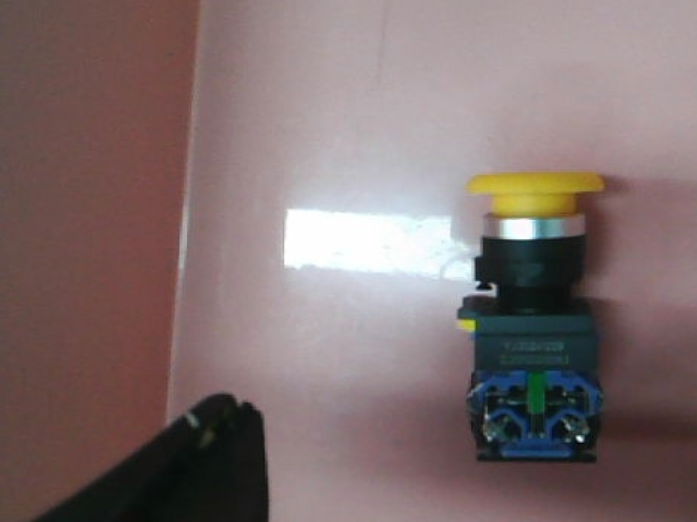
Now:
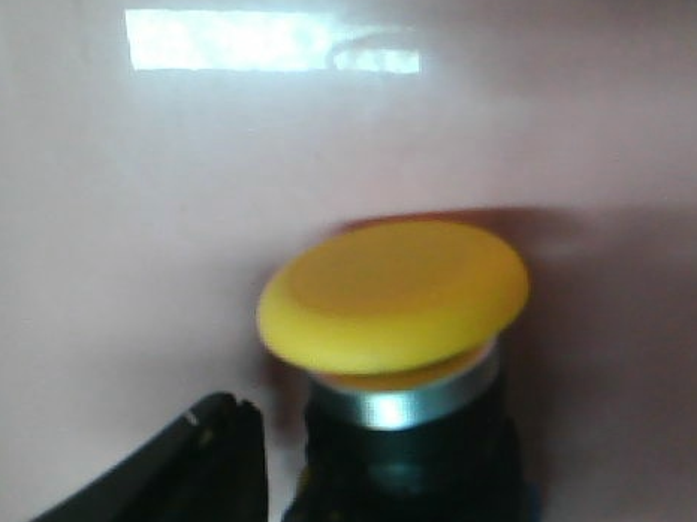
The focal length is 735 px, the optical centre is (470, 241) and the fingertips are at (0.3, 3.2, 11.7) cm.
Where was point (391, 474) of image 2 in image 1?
[519, 271]
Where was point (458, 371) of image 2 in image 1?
[561, 219]
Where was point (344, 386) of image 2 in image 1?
[500, 218]
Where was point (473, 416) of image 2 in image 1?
[565, 245]
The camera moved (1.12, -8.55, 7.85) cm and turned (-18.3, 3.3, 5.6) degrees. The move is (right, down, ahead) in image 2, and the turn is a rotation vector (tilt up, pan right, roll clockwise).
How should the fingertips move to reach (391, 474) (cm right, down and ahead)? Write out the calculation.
In image 1: (519, 271)
Lens distortion: small
With the camera's turn undone = (519, 271) rotated by (18.3, -3.3, -5.6) degrees = (468, 28)
Parallax in y = 28 − 474 = -446 px
Pixels from centre = 28 − 241 = -213 px
Depth = (focal length × move down − pixels from centre × move ahead) ÷ parallax = (735 × (-8.55) − (-213) × 7.85) ÷ (-446) = (-6284.25 − (-1672.05)) ÷ (-446) = -4612.2 ÷ (-446) = 10.3 cm
Right of the camera = (x − centre x) × depth ÷ focal length = (391 − 470) × 10.3 ÷ 735 = -1.1 cm
Down from the camera = (y − centre y) × depth ÷ focal length = (474 − 241) × 10.3 ÷ 735 = 3.3 cm
From the fingertips = (right, down, depth) − fingertips = (-1.1, 3.3, 10.3) − (0.3, 3.2, 11.7) = (-1.4, 0.1, -1.4) cm
Between the fingers? yes
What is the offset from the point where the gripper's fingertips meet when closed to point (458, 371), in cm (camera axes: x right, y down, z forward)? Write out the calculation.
In image 1: (561, 219)
Lens distortion: small
With the camera's turn undone = (561, 219) rotated by (18.3, -3.3, -5.6) degrees = (508, -33)
Parallax in y = -33 − 371 = -404 px
Pixels from centre = -33 − 241 = -274 px
Depth = (focal length × move down − pixels from centre × move ahead) ÷ parallax = (735 × (-8.55) − (-274) × 7.85) ÷ (-404) = (-6284.25 − (-2150.9)) ÷ (-404) = -4133.35 ÷ (-404) = 10.2 cm
Right of the camera = (x − centre x) × depth ÷ focal length = (458 − 470) × 10.2 ÷ 735 = -0.2 cm
Down from the camera = (y − centre y) × depth ÷ focal length = (371 − 241) × 10.2 ÷ 735 = 1.8 cm
From the fingertips = (right, down, depth) − fingertips = (-0.2, 1.8, 10.2) − (0.3, 3.2, 11.7) = (-0.5, -1.4, -1.5) cm
Between the fingers? no
